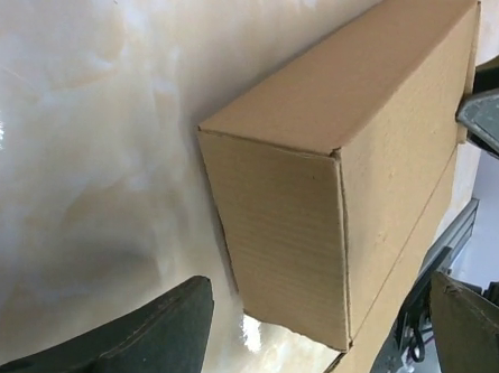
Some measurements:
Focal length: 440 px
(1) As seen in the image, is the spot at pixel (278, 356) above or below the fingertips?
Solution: The spot at pixel (278, 356) appears below the fingertips in the image.
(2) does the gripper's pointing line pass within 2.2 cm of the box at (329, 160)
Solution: Nope
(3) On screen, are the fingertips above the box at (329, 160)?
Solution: Nope.
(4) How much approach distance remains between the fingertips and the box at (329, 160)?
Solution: Still 12 mm.
